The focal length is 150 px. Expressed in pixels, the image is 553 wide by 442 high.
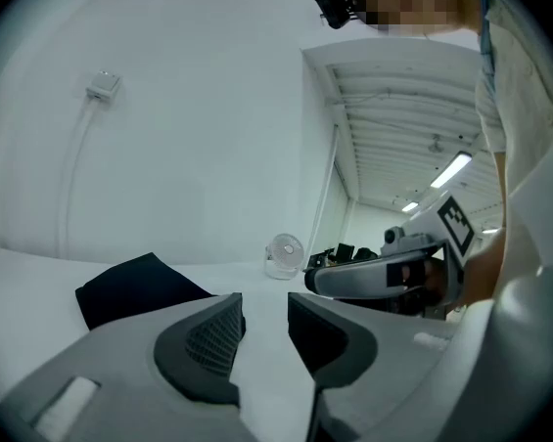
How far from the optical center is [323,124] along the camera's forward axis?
1.48 metres

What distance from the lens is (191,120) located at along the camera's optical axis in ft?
1.44

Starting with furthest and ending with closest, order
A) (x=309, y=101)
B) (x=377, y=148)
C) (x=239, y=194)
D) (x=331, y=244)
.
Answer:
(x=331, y=244)
(x=377, y=148)
(x=309, y=101)
(x=239, y=194)

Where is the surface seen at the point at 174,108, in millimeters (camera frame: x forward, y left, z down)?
(374, 350, -396)

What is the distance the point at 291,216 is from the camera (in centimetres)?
124.9

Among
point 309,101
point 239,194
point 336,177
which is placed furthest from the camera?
point 336,177

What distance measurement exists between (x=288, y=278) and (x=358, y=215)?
4747 millimetres

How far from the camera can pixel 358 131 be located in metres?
2.04

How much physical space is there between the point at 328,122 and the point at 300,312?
2.09 m

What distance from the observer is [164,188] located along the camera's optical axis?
0.43 meters

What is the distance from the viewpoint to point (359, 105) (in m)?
1.50

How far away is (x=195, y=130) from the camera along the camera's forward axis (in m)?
0.46

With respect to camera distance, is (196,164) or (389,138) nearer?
(196,164)

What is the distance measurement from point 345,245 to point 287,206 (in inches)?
103.52

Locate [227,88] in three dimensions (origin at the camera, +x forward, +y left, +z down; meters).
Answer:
(0.505, 0.212, -0.591)

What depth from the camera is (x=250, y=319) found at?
0.30 meters

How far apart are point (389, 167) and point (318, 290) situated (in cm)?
366.6

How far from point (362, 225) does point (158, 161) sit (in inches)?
197.88

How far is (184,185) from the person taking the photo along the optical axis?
1.601ft

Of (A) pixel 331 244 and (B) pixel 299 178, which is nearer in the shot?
(B) pixel 299 178

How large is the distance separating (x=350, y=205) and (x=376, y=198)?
2.947ft

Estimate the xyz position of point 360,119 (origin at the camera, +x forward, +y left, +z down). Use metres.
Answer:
(1.767, -1.246, -1.488)

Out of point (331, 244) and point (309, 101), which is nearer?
point (309, 101)
